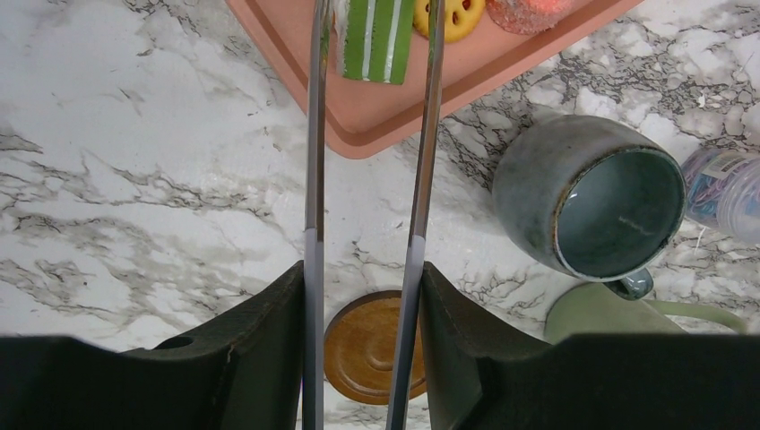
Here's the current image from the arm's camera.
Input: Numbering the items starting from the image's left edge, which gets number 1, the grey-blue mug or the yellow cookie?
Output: the yellow cookie
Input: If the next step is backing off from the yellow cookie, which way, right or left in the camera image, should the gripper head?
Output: left
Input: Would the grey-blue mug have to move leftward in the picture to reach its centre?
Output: yes
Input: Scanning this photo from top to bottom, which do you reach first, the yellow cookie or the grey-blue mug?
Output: the yellow cookie
